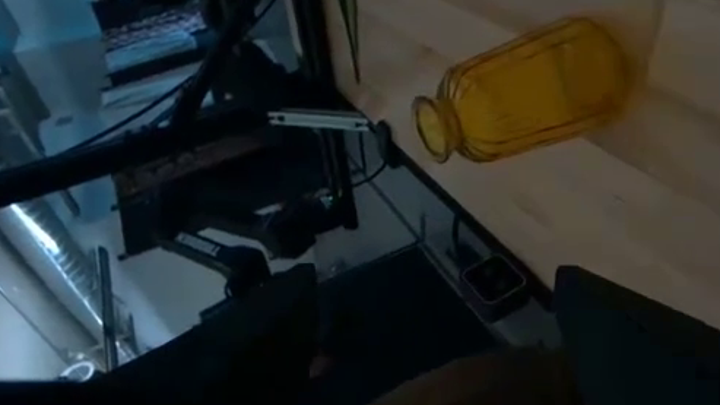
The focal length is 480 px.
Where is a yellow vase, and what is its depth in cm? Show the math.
Location: (532, 94)
Edges: (421, 137), (624, 56)
Size in pixels = √((624 - 421)² + (137 - 56)²) = 219 px
Real size ≈ 11.7 cm
Distance = focal length · real size / size in pixels = 480 · 11.7 / 219 = 25.6 cm
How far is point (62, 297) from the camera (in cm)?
404.6
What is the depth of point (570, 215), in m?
0.338
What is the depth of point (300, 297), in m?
0.089
